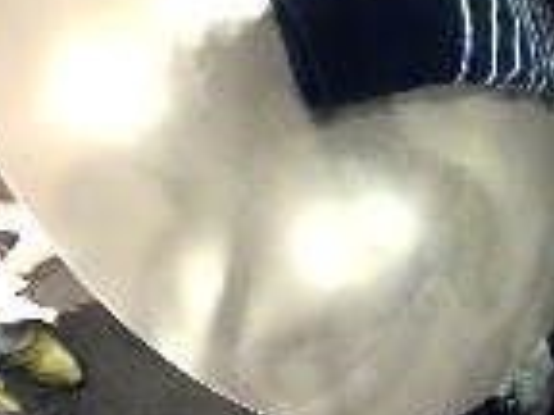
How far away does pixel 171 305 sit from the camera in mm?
176

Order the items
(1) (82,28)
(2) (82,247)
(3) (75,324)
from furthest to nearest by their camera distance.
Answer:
(3) (75,324) → (2) (82,247) → (1) (82,28)

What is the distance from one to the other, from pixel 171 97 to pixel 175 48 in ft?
0.08

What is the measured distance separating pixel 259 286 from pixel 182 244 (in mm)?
52

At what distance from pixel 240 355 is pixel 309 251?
8.6 cm

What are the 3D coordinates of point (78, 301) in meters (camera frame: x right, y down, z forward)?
(-0.322, 0.178, 0.414)

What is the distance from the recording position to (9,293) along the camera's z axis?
0.32 metres

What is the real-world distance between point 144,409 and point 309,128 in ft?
5.68

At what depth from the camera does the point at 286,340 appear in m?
0.20

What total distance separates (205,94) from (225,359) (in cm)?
17.1

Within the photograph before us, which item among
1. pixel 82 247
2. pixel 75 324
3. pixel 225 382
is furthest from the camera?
pixel 75 324

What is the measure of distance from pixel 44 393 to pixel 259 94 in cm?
173.7

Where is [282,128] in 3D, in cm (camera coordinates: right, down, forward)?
(0.4, -3.8, 15.1)

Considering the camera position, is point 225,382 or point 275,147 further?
point 225,382

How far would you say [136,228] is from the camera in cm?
15.4

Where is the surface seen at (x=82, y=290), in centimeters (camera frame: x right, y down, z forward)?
(-30.7, 15.0, 40.5)

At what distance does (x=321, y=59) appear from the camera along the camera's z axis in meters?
0.11

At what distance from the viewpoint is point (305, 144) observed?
0.512 feet

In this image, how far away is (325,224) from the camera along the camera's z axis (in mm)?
173

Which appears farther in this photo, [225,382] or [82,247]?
[225,382]

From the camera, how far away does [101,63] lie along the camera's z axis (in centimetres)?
12.0

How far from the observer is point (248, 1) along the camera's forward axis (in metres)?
0.13

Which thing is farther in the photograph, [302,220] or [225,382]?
[225,382]
